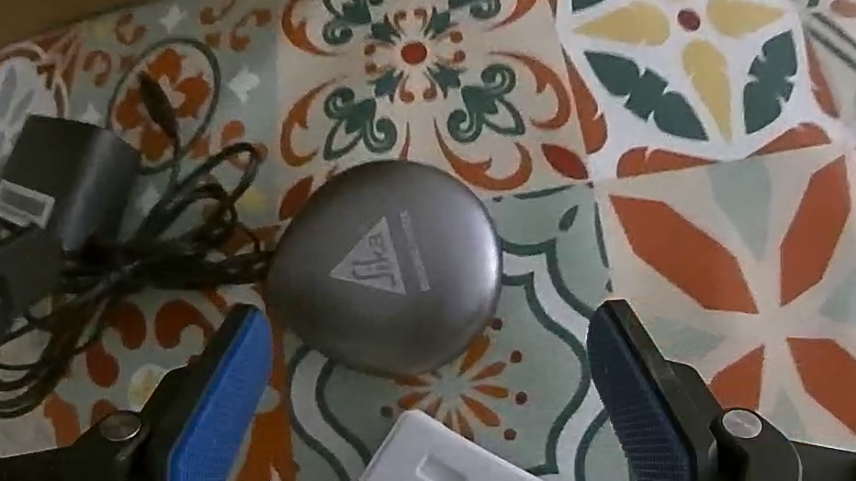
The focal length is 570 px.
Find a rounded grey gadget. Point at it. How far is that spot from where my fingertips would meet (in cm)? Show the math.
Where the fingertips would meet: pixel (432, 321), depth ≈ 12.9 cm
Rounded grey gadget: pixel (385, 272), depth ≈ 12.8 cm
Ahead = object depth − fingertip depth = 12.8 − 12.9 = -0.1 cm
Right of the fingertips ≈ -1.1 cm
Down from the fingertips ≈ -1.2 cm
Straight-line distance = √(ahead² + right² + down²) = √((-0.1)² + (-1.1)² + (-1.2)²) = 1.6 cm
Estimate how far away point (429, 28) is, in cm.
18.1
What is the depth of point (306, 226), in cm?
13.7
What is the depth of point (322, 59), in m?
0.182
